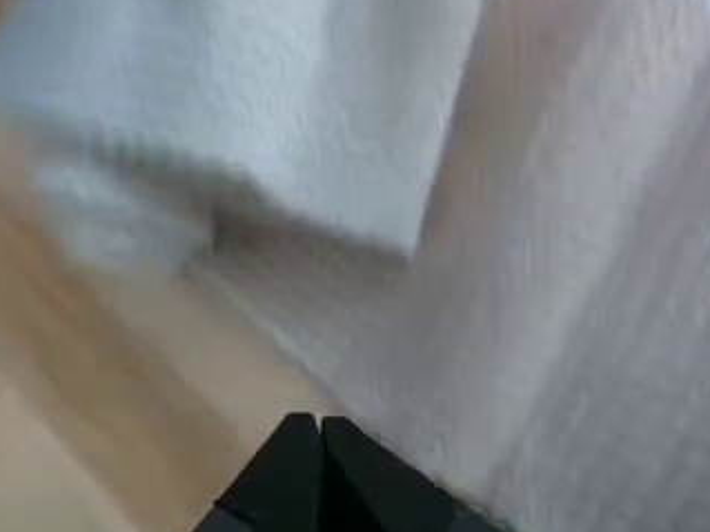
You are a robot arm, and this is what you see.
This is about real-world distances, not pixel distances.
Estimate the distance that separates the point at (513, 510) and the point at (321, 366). 3.8 centimeters
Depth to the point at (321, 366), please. 12.2 centimeters
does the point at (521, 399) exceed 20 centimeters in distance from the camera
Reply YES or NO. NO
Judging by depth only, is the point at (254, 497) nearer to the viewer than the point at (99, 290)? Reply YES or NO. YES
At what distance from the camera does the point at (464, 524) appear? 7.1 centimeters
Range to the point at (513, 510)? 10.7 centimeters
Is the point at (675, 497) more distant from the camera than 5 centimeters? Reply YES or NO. YES
